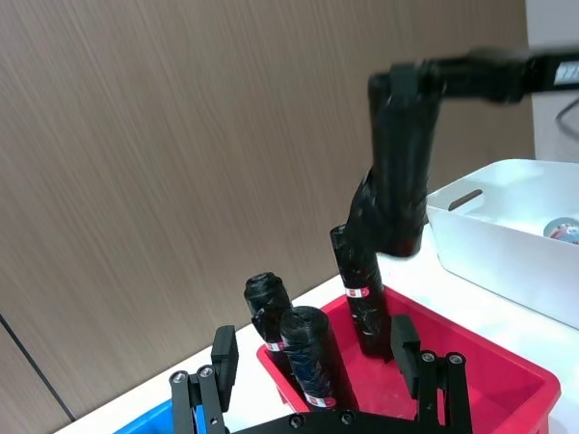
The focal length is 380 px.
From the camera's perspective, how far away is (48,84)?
43.8 centimetres

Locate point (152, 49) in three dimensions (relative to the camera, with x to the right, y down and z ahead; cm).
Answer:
(-17.2, -21.1, 47.5)

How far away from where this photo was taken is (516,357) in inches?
12.58

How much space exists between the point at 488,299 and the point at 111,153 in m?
0.526

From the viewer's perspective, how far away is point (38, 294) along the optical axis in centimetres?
47.9

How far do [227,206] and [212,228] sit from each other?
1.50 inches

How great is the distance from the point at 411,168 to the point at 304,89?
0.350 meters

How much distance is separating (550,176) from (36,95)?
694 mm

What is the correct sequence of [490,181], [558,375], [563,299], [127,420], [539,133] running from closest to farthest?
1. [558,375]
2. [563,299]
3. [127,420]
4. [490,181]
5. [539,133]

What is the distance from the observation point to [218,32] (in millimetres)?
502

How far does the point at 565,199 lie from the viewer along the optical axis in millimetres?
545

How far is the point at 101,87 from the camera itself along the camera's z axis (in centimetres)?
46.1

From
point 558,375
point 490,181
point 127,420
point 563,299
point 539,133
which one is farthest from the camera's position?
point 539,133

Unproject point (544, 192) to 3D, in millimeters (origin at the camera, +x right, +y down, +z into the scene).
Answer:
(393, -38, 570)

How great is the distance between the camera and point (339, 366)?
1.035ft

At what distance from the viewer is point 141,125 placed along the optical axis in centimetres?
48.8

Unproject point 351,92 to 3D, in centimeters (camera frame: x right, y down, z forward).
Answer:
(10.0, -20.1, 60.6)

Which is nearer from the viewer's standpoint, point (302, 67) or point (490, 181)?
point (302, 67)

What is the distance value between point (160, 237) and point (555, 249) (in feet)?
1.559

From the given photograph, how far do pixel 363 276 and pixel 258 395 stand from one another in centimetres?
20.0

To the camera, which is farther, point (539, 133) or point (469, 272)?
point (539, 133)

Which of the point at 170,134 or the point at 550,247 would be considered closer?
the point at 550,247

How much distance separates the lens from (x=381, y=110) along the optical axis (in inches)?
9.75
